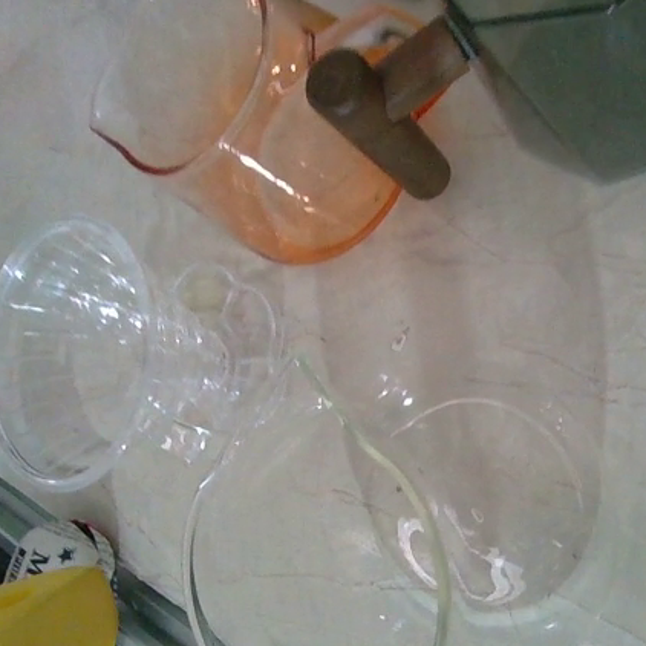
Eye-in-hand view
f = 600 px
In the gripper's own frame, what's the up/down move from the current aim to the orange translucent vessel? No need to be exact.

up by 56 millimetres

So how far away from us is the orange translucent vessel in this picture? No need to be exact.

199 millimetres

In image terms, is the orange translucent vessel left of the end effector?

yes

